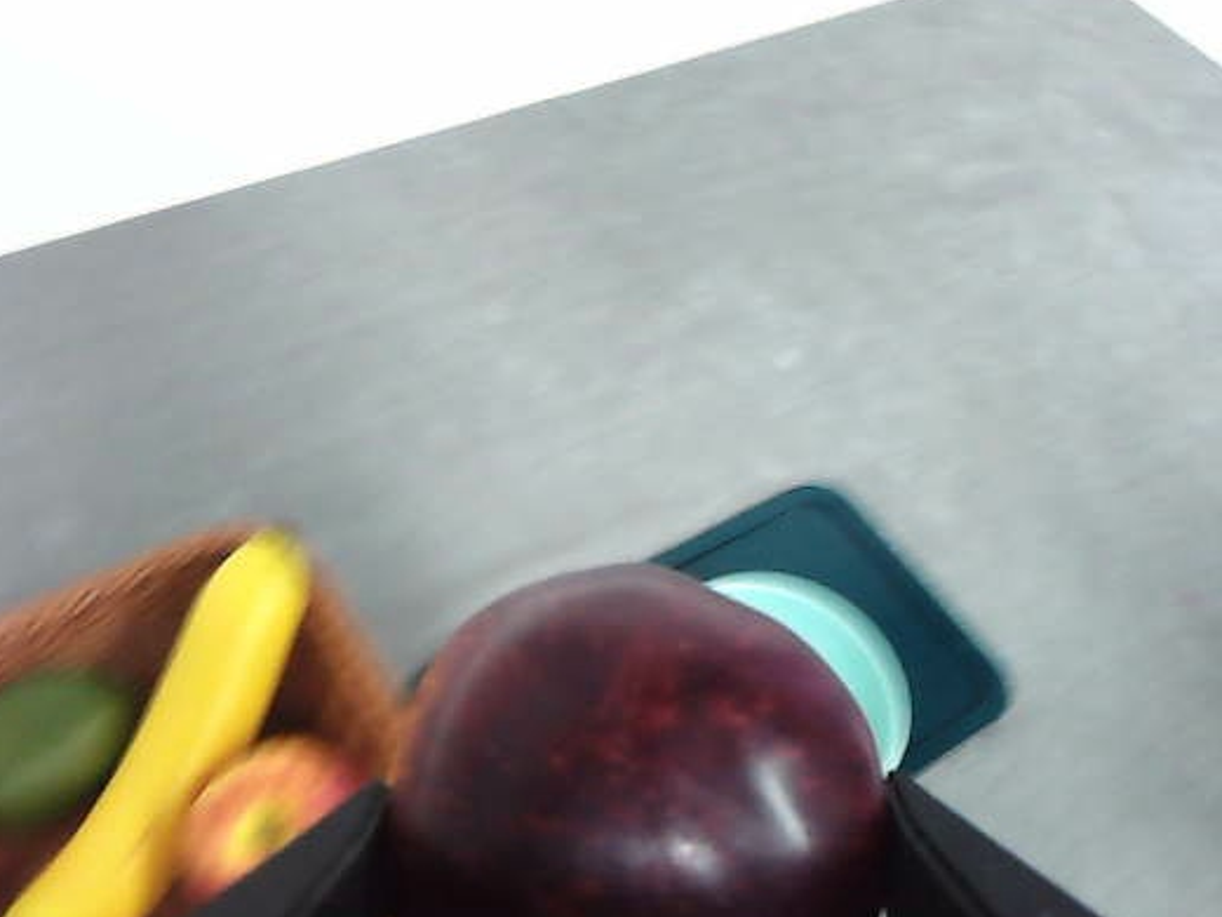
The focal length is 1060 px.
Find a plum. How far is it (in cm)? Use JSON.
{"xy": [645, 814], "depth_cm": 9.9}
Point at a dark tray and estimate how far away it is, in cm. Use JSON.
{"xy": [929, 657], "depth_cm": 54.9}
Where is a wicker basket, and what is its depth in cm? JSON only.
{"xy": [48, 633], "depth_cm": 43.1}
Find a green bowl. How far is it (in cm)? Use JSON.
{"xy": [840, 643], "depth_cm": 49.5}
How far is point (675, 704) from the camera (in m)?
0.104
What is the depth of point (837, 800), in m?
0.105
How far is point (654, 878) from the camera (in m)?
0.098
